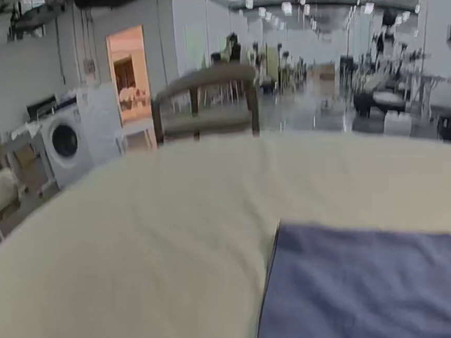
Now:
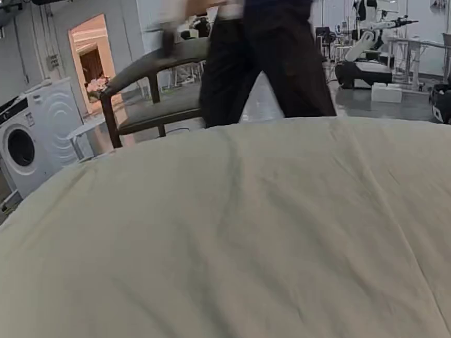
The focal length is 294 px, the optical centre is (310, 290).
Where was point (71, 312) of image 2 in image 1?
[162, 212]
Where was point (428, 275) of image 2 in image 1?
[373, 202]
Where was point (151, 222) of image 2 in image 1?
[213, 178]
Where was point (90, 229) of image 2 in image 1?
[167, 181]
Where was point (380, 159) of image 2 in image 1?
[362, 156]
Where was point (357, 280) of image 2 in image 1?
[332, 201]
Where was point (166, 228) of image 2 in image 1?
[224, 180]
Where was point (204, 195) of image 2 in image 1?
[248, 168]
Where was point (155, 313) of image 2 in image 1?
[220, 210]
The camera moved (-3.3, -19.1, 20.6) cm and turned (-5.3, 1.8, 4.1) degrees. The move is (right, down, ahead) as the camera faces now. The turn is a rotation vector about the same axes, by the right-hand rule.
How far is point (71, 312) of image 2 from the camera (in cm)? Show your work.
In image 1: (162, 212)
Lens distortion: too large to triangulate
Depth by eye ≈ 25.6 cm
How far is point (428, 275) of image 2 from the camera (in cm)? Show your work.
In image 1: (373, 202)
Lens distortion: too large to triangulate
Depth by eye ≈ 27.4 cm
